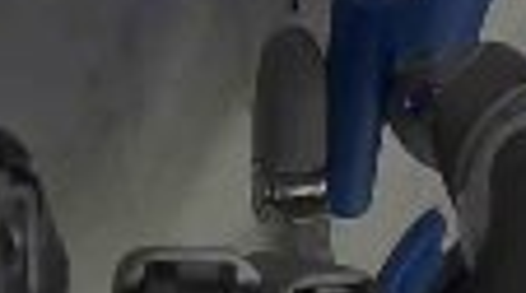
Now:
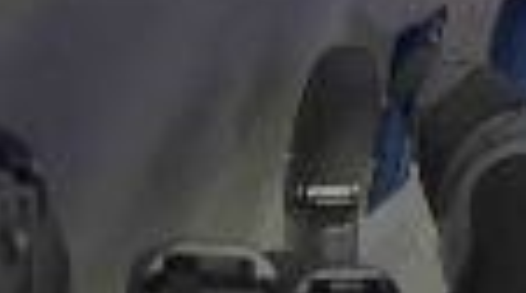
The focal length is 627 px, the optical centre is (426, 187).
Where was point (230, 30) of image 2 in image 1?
out of view
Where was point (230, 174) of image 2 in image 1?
[130, 82]
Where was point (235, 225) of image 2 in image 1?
[139, 141]
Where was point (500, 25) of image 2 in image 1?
out of view
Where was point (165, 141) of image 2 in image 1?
[49, 38]
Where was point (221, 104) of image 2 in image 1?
[114, 1]
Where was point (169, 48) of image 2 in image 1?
out of view
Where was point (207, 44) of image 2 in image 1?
out of view
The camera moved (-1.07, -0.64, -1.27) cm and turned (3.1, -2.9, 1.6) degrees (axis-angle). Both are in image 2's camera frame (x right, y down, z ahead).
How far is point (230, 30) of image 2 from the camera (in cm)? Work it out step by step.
Same point in image 1: out of view, so can't triangulate
Depth: about 10.8 cm
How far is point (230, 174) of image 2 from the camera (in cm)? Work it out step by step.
Same point in image 1: (130, 82)
Lens distortion: too large to triangulate
Depth: about 13.1 cm
